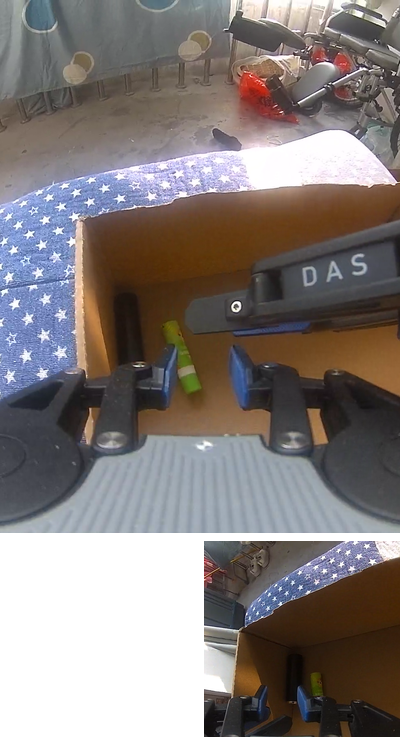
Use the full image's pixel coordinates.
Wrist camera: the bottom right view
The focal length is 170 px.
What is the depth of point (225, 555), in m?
1.60
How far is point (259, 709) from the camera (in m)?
0.09
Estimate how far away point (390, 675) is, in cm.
18.5
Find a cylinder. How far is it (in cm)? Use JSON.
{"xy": [294, 678], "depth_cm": 27.9}
